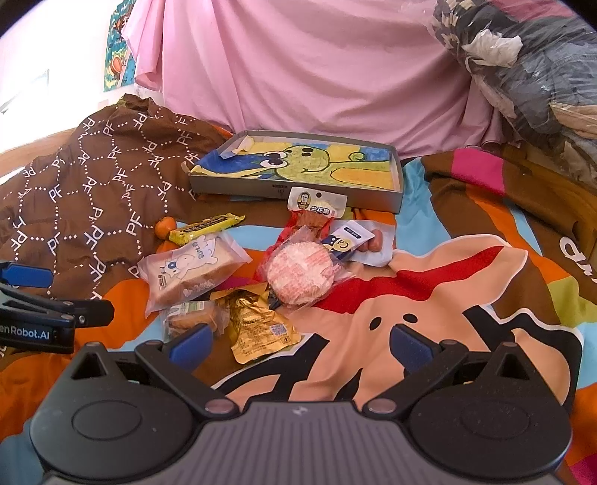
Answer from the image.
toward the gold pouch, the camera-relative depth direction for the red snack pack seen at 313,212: closer
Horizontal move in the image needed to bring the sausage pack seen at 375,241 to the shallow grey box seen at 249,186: left.
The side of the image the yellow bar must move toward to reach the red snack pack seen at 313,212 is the right.
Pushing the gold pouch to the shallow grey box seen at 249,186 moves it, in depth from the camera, farther
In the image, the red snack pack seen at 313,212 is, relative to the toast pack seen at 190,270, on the right.
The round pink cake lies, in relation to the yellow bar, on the right side of it in the image.
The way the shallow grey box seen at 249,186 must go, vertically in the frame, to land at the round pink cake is down.
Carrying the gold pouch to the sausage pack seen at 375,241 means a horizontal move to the right in the frame.
